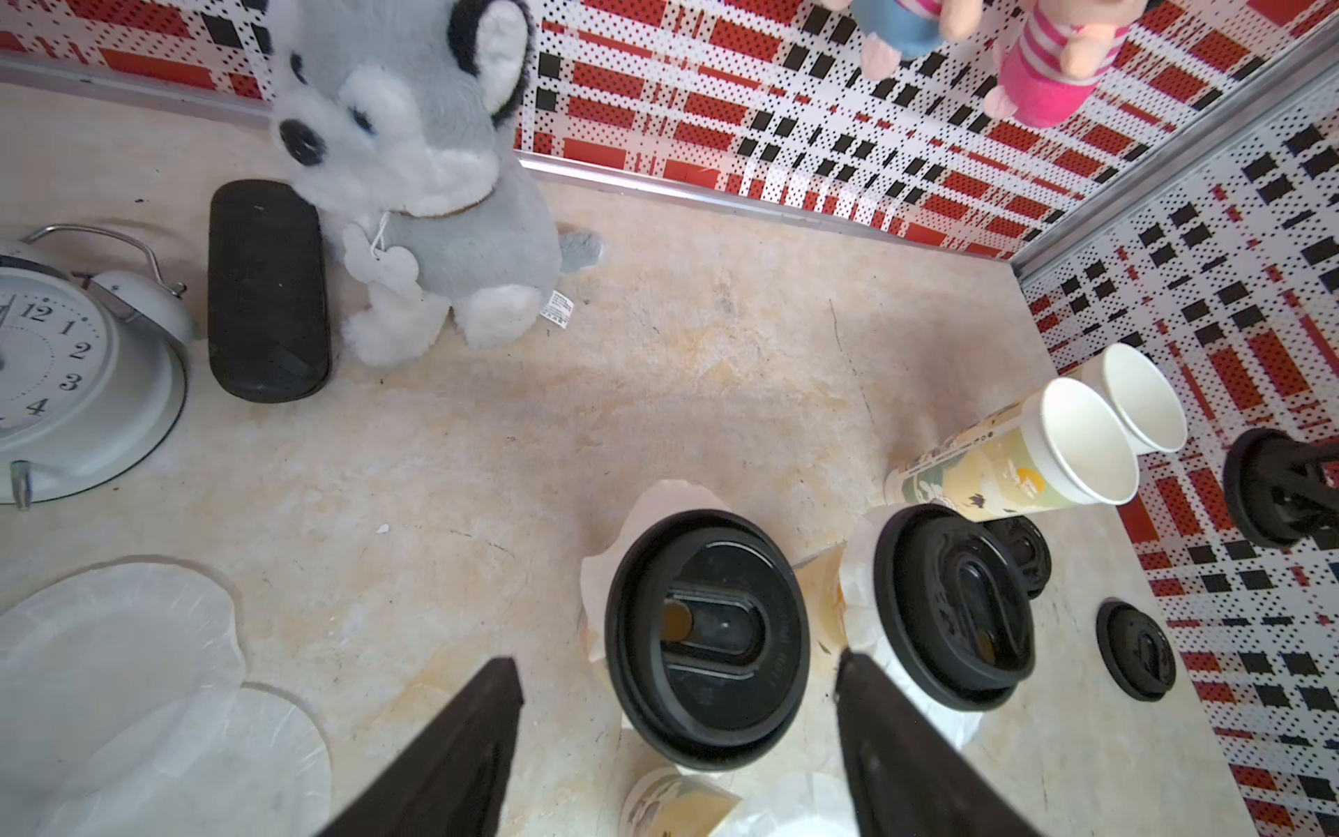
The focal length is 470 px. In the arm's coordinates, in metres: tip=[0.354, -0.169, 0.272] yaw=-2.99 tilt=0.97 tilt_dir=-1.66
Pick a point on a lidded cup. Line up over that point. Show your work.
Lidded cup: pixel (706, 630)
Going straight down, the gripper lands at: (546, 668)
Offset right in the image ≈ 0.040 m
Offset up in the image ≈ 0.013 m
Image right, in the arm's axes = (cos(yaw), sin(yaw)) = (cos(-2.99), sin(-2.99)) = (-0.989, -0.151)
Image up, in the arm's axes = (-sin(yaw), cos(yaw)) = (0.151, -0.989)
Move = offset right * image right + offset up * image up = 0.040 * (-0.989, -0.151) + 0.013 * (0.151, -0.989) = (-0.038, -0.019) m
Target = tip + move = (0.354, -0.169) + (-0.038, -0.019) = (0.316, -0.188) m
Length of the move = sqrt((-0.038)^2 + (-0.019)^2) = 0.042 m
Already lined up (within 0.02 m)? 0.042 >= 0.02, so no
